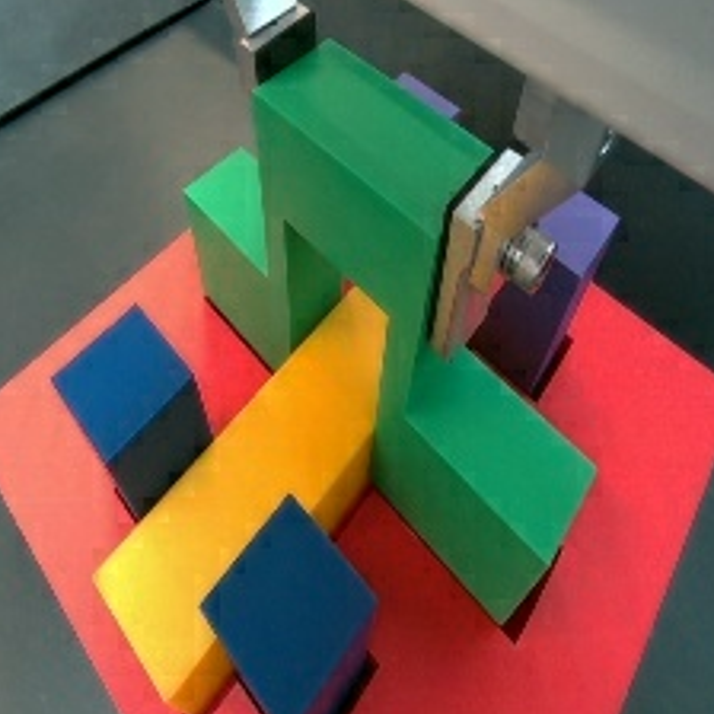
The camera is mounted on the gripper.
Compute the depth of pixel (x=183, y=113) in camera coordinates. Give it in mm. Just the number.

367

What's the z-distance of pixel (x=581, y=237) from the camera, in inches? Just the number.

6.8

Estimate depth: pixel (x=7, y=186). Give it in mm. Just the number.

325

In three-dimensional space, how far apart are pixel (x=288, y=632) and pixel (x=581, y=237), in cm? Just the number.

13.6

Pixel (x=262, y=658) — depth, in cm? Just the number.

11.0

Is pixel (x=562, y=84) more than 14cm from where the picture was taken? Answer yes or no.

no

